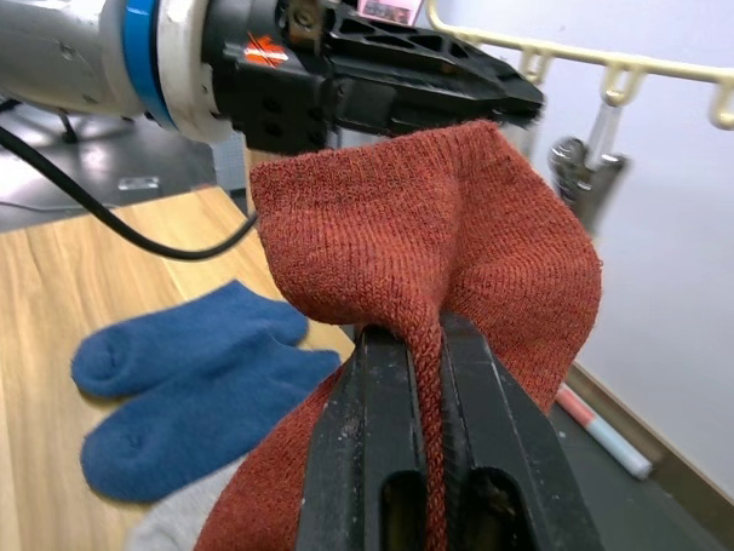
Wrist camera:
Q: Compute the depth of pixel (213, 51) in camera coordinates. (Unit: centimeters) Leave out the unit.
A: 14.7
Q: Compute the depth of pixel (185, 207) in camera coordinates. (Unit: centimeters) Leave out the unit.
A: 55.6
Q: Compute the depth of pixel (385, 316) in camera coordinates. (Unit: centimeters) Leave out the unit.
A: 8.3
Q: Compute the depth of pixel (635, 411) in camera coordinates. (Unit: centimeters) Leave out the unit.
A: 93.6
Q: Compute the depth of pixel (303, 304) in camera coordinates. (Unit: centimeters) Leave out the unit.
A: 9.2
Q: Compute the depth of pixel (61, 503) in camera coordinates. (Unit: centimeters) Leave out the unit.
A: 29.0
